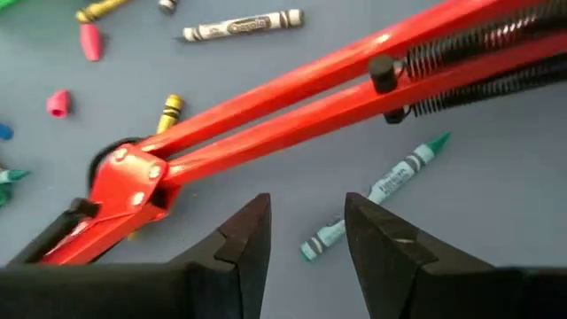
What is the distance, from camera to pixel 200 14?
19.7cm

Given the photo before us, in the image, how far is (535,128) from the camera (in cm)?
12.9

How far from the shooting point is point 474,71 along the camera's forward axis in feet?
0.289

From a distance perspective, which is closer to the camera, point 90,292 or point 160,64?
point 90,292

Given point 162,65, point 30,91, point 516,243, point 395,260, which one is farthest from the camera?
point 30,91

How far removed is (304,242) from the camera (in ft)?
0.483

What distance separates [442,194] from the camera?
0.439 feet

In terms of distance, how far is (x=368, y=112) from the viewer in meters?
0.103

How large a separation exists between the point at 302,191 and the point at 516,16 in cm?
10.8

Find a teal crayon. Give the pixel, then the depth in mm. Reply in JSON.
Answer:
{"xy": [381, 190], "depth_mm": 141}

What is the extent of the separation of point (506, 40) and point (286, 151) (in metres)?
0.104

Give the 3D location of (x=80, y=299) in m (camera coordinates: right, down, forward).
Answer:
(-0.026, 0.018, 0.036)

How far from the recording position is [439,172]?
0.447 feet

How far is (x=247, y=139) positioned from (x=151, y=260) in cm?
10.5

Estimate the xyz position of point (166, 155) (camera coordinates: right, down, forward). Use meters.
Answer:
(-0.060, -0.001, 0.151)

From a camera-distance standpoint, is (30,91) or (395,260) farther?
(30,91)

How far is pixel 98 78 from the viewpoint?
8.40 inches

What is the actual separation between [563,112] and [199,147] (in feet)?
0.568
